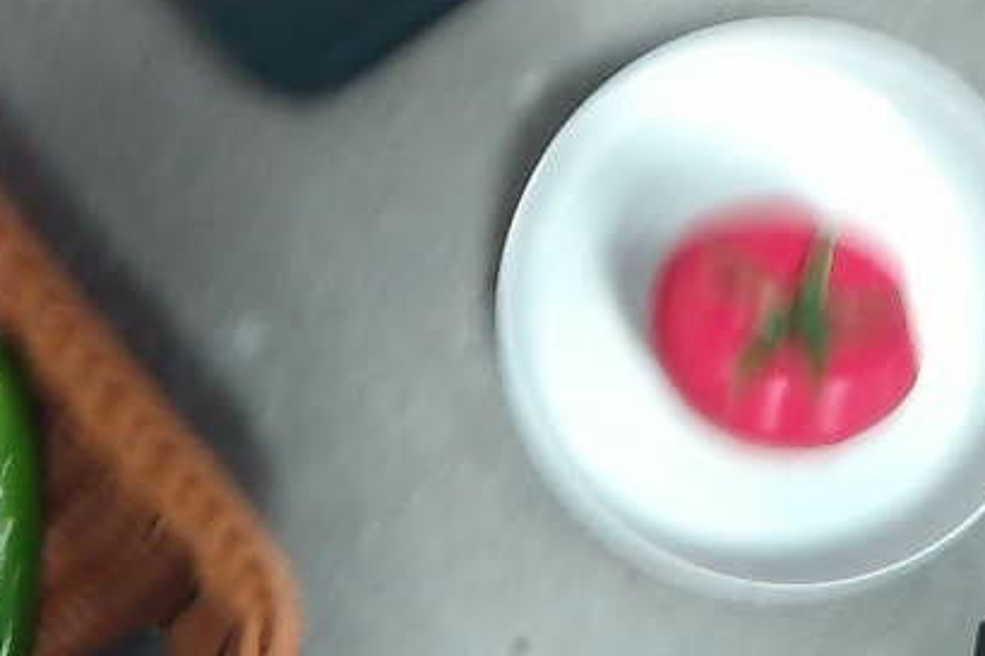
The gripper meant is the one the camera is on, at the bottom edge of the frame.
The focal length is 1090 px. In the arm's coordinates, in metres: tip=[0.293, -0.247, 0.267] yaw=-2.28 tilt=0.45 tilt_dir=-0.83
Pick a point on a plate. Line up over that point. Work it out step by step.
Plate: at (584, 414)
Going straight down, the gripper lands at: (542, 541)
Offset right in the picture ~ 0.015 m
Offset up in the picture ~ 0.043 m
Picture right, in the arm's axes = (cos(yaw), sin(yaw)) = (cos(-2.28), sin(-2.28)) = (-0.651, -0.759)
Picture up, in the arm's axes = (-sin(yaw), cos(yaw)) = (0.759, -0.651)
Move = offset right * picture right + offset up * picture up = 0.015 * (-0.651, -0.759) + 0.043 * (0.759, -0.651) = (0.023, -0.039) m
Target = tip + move = (0.293, -0.247) + (0.023, -0.039) = (0.316, -0.286) m
Length of the move = sqrt(0.023**2 + (-0.039)**2) = 0.045 m
Lined up already (within 0.02 m)? 0.045 >= 0.02, so no
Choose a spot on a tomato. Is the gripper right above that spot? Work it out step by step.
Tomato: at (781, 325)
Going straight down, the gripper lands at: (542, 541)
Offset right in the picture ~ 0.069 m
Offset up in the picture ~ 0.066 m
Picture right, in the arm's axes = (cos(yaw), sin(yaw)) = (cos(-2.28), sin(-2.28)) = (-0.651, -0.759)
Picture up, in the arm's axes = (-sin(yaw), cos(yaw)) = (0.759, -0.651)
Move = offset right * picture right + offset up * picture up = 0.069 * (-0.651, -0.759) + 0.066 * (0.759, -0.651) = (0.005, -0.095) m
Target = tip + move = (0.293, -0.247) + (0.005, -0.095) = (0.298, -0.342) m
Length of the move = sqrt(0.005**2 + (-0.095)**2) = 0.095 m
Lined up (within 0.02 m)? 0.095 >= 0.02, so no
